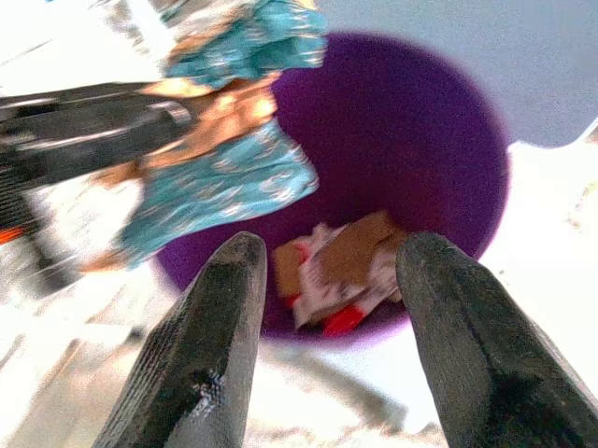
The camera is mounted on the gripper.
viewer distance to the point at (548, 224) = 32 in
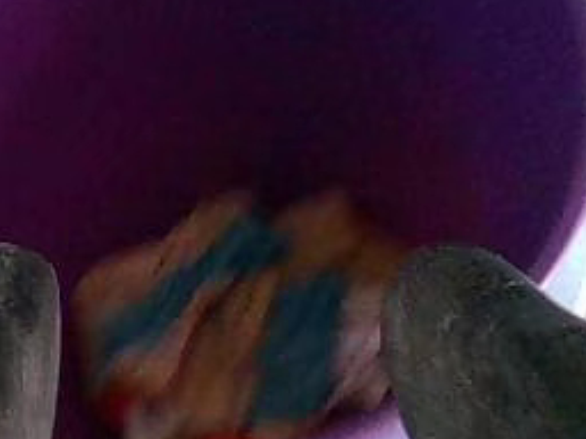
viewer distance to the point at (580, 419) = 3 in
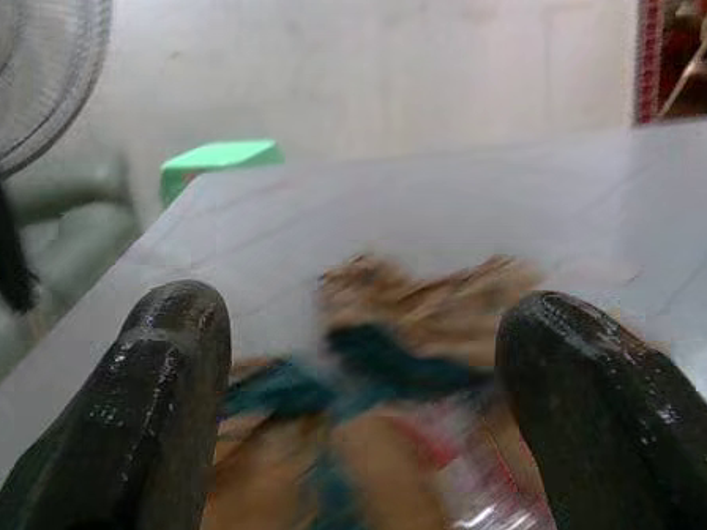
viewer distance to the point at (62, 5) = 24 in
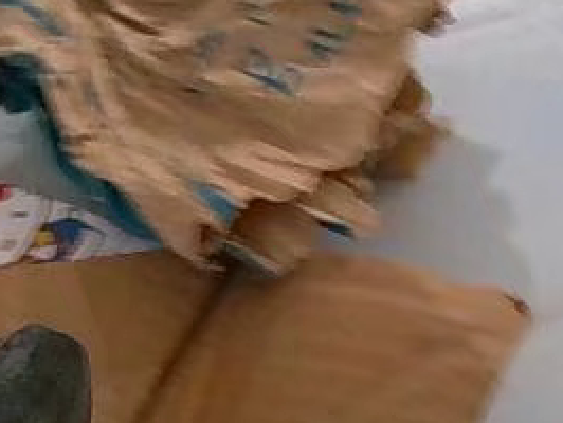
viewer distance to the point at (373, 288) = 5 in
